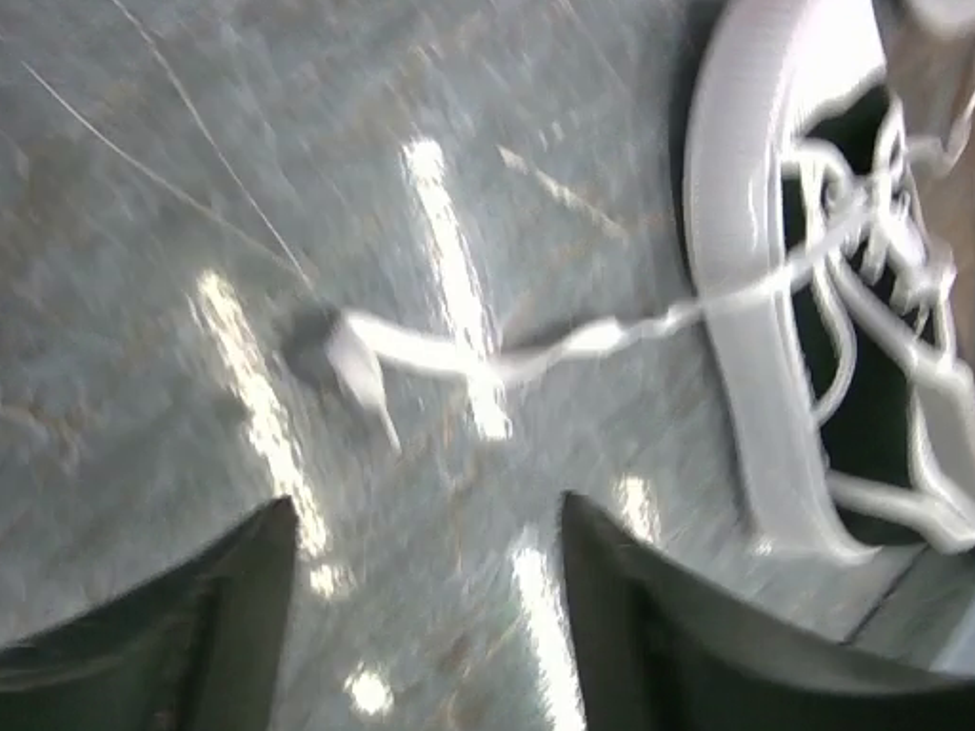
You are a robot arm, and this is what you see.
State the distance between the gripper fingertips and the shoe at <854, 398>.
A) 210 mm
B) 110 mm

A

